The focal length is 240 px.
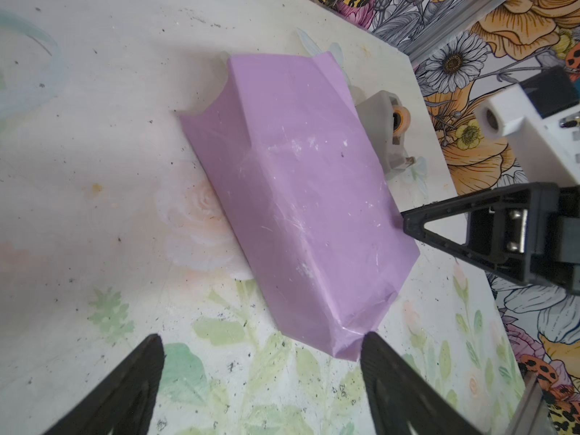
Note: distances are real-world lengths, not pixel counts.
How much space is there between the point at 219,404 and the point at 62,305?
0.412 ft

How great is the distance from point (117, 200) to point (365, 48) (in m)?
0.520

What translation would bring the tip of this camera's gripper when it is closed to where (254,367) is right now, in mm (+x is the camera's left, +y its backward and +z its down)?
(19, -110, 68)

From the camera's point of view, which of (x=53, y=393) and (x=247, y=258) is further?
(x=247, y=258)

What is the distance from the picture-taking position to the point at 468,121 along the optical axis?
617 millimetres

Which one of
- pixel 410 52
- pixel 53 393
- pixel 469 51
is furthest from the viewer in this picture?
pixel 410 52

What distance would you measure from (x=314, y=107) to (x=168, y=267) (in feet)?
0.564

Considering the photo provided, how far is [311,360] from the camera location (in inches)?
9.50

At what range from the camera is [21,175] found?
138 millimetres

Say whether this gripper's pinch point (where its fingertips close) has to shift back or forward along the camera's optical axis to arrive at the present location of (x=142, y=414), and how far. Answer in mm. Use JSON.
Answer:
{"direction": "back", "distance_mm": 17}

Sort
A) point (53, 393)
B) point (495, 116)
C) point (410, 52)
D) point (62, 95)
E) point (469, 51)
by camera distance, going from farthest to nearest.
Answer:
1. point (410, 52)
2. point (469, 51)
3. point (495, 116)
4. point (62, 95)
5. point (53, 393)

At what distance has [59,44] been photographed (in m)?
0.167

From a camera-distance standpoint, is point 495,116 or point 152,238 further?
point 495,116

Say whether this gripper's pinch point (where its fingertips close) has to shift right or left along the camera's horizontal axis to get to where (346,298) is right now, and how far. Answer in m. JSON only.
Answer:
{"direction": "right", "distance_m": 0.050}

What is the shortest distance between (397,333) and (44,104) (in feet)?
1.359

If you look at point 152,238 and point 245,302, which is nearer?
point 152,238

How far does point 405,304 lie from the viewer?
1.176 ft

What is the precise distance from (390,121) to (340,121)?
180 millimetres

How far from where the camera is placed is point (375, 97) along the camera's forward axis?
0.377 m

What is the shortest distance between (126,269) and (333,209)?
0.518 ft

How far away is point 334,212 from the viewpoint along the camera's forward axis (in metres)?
0.195

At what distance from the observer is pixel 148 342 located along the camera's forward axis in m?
0.083

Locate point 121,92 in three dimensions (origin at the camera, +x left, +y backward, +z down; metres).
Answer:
(0.141, -0.188, -0.098)

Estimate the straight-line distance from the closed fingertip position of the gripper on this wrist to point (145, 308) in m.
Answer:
0.116

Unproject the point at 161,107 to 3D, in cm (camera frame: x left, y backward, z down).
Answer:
(11.6, -20.6, -9.3)

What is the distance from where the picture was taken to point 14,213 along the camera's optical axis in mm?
133

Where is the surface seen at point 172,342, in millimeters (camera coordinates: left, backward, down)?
(86, -171, 84)
